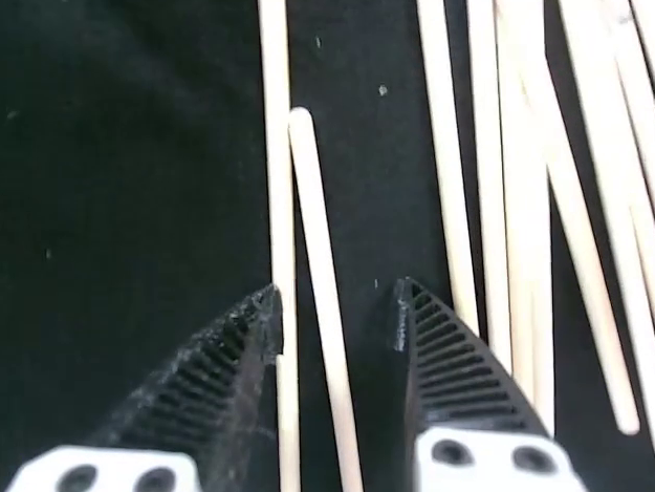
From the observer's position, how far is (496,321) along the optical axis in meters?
0.134

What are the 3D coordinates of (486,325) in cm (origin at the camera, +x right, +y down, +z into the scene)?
(4.5, 2.3, 13.7)

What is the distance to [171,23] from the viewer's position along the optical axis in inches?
4.35

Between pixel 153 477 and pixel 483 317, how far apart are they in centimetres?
9.6

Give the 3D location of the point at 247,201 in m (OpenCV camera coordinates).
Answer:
(-0.021, -0.011, 0.122)

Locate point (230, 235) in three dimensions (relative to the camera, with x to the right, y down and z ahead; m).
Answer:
(-0.025, -0.003, 0.123)

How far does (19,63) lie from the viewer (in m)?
0.110

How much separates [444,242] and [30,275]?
0.108 metres

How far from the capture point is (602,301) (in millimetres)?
135

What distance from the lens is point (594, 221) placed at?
13.1cm

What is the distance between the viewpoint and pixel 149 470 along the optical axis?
72mm

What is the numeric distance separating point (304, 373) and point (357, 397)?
0.056ft

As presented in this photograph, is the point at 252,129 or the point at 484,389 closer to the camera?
the point at 484,389

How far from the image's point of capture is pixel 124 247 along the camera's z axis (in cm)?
12.2

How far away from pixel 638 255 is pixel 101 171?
0.144 m

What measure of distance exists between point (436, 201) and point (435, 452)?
6.7cm

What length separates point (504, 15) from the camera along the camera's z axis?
0.378 feet

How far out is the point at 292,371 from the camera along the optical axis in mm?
133

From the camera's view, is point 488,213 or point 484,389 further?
point 488,213

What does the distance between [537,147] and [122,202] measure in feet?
0.351
